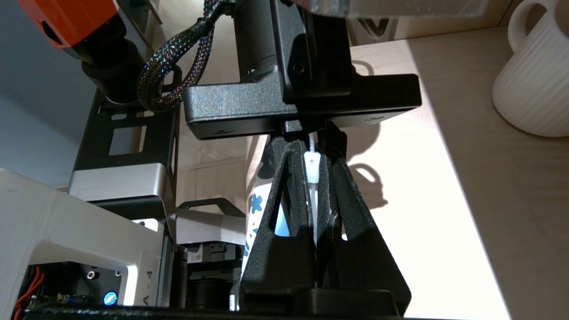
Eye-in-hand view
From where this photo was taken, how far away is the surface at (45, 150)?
97.0 cm.
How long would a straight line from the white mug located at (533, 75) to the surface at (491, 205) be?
11.5 cm.
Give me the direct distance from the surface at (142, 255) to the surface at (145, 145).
18.6 cm.
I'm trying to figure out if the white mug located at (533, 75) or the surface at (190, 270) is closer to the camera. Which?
The white mug located at (533, 75).
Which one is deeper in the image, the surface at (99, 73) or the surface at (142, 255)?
The surface at (99, 73).
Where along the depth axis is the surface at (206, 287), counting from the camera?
79.9 cm.
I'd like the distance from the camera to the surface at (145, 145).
45.6 cm.
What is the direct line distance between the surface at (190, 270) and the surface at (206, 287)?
8.9 cm.
